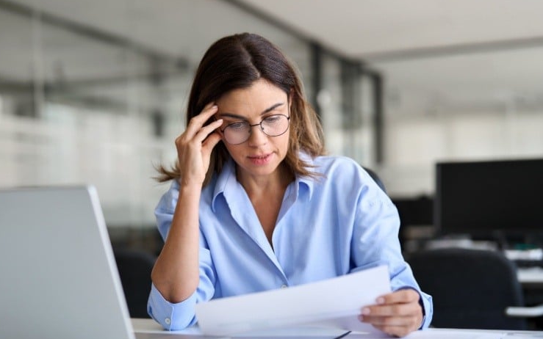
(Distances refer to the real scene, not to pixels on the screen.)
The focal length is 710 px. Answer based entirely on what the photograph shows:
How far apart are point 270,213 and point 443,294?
130 centimetres

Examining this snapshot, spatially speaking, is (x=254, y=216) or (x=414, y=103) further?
(x=414, y=103)

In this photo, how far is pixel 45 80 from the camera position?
4.57 metres

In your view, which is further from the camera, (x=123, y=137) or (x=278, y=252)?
(x=123, y=137)

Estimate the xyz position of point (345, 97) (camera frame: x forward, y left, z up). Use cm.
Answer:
(989, -103, 100)

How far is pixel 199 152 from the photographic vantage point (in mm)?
1522

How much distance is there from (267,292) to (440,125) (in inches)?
347

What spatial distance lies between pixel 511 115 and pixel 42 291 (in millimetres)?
8814

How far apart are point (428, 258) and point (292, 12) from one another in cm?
528

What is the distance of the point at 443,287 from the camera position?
2.73m

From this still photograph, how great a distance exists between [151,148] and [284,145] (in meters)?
4.05

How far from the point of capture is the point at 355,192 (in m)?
1.58

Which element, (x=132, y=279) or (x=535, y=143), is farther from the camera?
(x=535, y=143)

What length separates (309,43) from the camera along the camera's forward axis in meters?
9.06

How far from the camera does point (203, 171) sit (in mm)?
1517

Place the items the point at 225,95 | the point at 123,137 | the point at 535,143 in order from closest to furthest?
the point at 225,95
the point at 123,137
the point at 535,143

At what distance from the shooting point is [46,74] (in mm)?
4582

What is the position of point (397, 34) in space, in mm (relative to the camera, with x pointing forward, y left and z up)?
(8478, -1505, 1615)

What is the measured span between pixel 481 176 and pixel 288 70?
2312 mm

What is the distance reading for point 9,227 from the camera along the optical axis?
101 centimetres

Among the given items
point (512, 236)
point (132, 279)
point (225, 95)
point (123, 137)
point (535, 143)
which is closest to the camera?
point (225, 95)

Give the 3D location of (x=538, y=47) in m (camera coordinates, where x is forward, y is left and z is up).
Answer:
(8.69, -3.26, 1.50)

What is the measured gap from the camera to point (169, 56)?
592 centimetres
